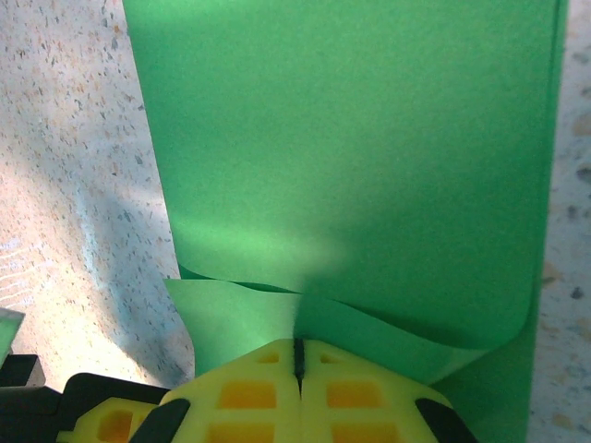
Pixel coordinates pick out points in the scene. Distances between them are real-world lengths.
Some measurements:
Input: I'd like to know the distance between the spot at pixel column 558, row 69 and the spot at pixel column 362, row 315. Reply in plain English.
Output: Measured point to point, the spot at pixel column 558, row 69 and the spot at pixel column 362, row 315 are 5.5cm apart.
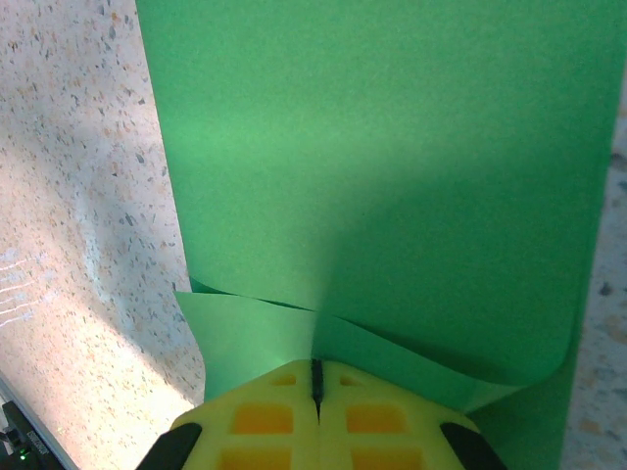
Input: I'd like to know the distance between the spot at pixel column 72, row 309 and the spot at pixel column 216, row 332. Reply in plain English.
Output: Measured point to point, the spot at pixel column 72, row 309 and the spot at pixel column 216, row 332 are 13.4cm apart.
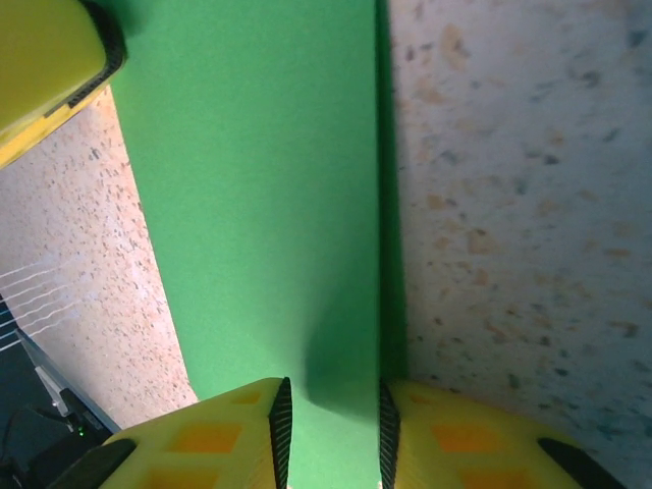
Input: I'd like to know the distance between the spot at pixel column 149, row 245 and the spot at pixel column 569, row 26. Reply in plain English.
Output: Measured point to point, the spot at pixel column 149, row 245 and the spot at pixel column 569, row 26 are 14.4cm apart.
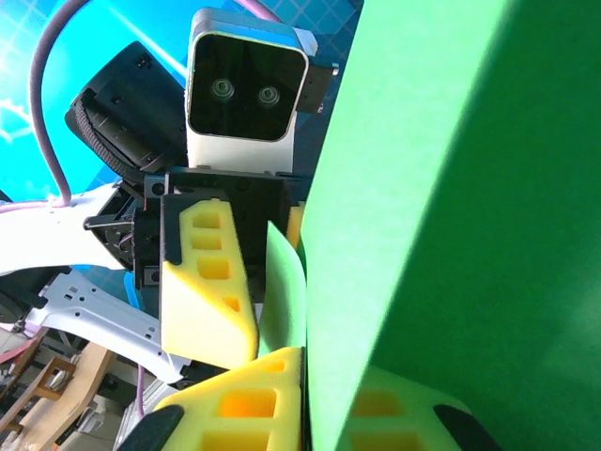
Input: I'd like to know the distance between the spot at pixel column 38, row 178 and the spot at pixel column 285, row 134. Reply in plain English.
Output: Measured point to point, the spot at pixel column 38, row 178 and the spot at pixel column 285, row 134 are 69.4cm apart.
